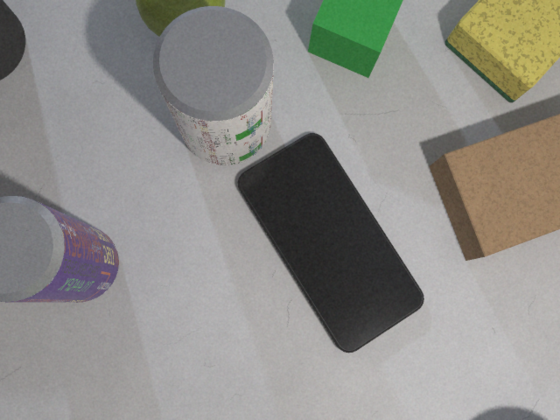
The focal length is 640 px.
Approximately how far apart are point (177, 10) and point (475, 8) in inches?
8.17

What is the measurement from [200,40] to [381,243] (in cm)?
19.3

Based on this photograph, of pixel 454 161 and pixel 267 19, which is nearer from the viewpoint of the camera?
pixel 454 161

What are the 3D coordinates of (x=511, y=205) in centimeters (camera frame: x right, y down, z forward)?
(15.5, -0.3, 42.6)

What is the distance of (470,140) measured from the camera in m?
0.475

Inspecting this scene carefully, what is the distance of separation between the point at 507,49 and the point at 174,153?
247 millimetres

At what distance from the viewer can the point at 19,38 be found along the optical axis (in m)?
0.465

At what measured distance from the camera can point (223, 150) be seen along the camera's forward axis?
0.419 metres

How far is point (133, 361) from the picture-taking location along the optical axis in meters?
0.446

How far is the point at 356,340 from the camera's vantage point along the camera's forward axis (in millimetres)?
444

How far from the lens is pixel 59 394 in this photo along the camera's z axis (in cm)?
44.2

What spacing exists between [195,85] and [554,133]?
24.9 centimetres

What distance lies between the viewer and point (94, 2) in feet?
1.583

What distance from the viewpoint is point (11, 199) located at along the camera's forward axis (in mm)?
328

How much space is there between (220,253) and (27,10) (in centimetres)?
22.9

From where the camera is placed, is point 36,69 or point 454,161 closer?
point 454,161

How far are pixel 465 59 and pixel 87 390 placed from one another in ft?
1.183

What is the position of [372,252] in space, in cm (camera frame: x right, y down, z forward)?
(6.5, 3.0, 45.3)

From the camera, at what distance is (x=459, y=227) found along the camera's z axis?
0.450 meters

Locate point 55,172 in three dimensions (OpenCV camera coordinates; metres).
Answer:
(-0.159, -0.026, 0.463)
